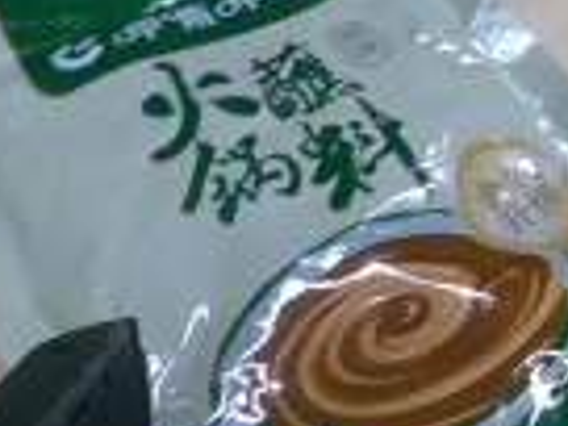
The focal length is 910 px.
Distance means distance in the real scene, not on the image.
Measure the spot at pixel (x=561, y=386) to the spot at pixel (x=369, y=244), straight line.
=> 1.8 in
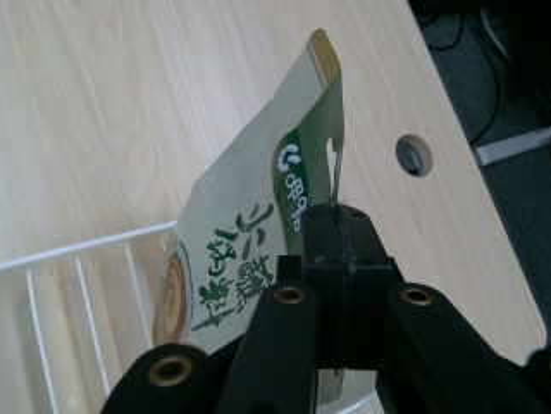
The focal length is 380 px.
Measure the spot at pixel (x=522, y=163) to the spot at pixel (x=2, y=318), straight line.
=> 64.5 in
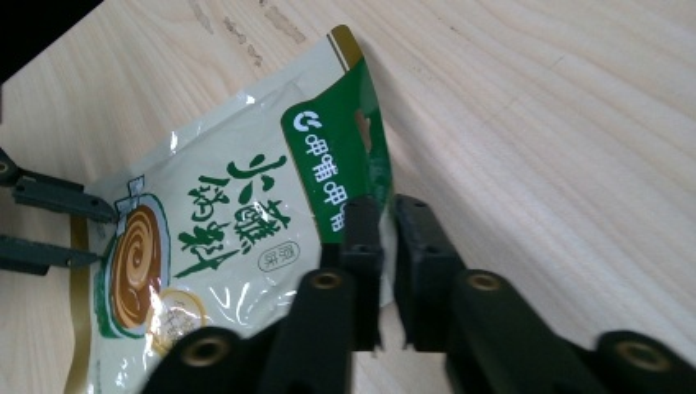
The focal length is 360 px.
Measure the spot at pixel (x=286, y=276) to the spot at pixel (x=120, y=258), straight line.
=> 3.6 in
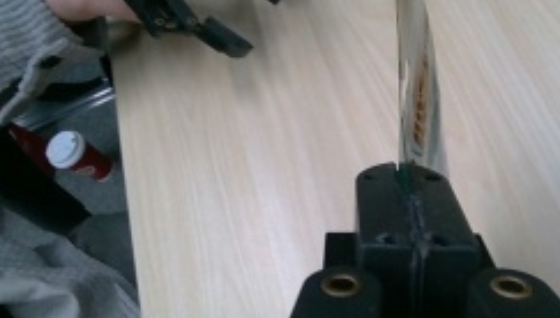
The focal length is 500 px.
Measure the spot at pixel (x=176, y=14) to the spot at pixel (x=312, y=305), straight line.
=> 13.2 in
